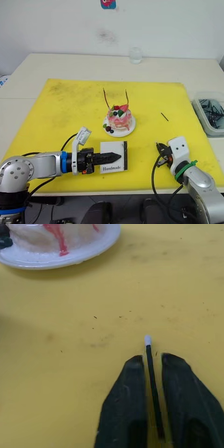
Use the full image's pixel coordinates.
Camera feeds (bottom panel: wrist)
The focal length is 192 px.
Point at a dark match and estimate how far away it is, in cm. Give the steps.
Location: (149, 352)
Edges: (146, 335), (161, 439)
Size in pixels = √((161 − 146)² + (439 − 335)²) = 105 px
Actual size ≈ 5.8 cm
Depth = focal length × actual size / size in pixels = 192 × 5.8 / 105 = 10.6 cm
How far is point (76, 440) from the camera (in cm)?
8.5
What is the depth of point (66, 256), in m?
0.157
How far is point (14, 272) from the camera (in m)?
0.169
